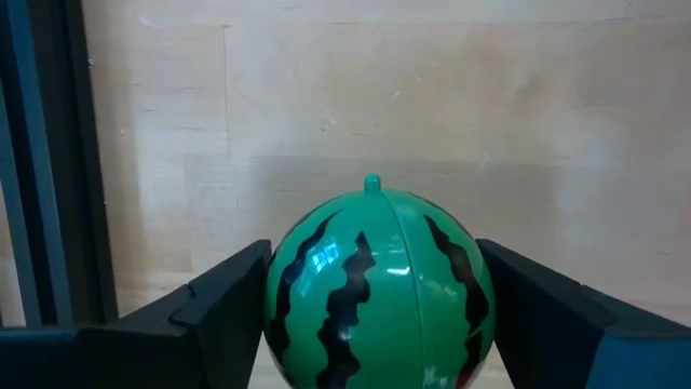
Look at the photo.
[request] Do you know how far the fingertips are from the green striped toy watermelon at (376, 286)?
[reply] 4.0 centimeters
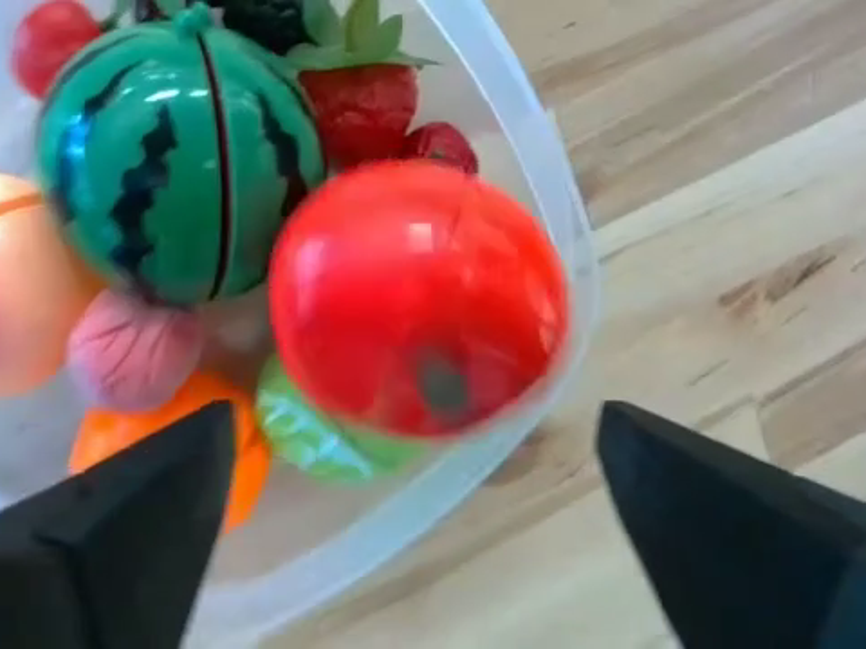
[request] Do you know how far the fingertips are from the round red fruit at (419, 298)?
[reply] 3.0 centimeters
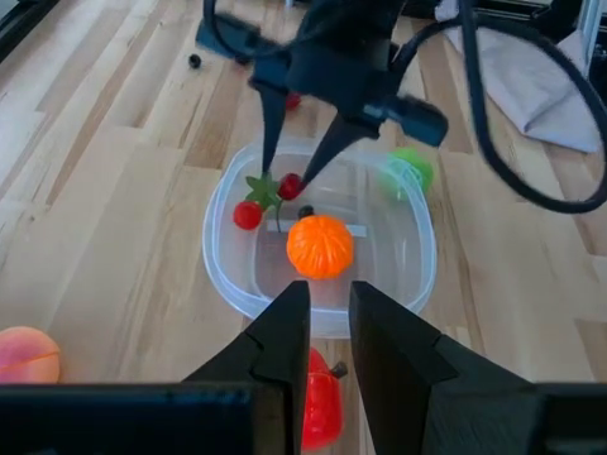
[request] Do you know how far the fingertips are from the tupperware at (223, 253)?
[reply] 23.7 centimeters
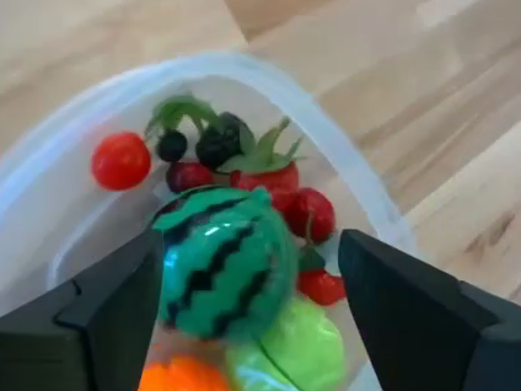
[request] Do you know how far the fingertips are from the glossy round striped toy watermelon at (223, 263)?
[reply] 1.5 centimeters
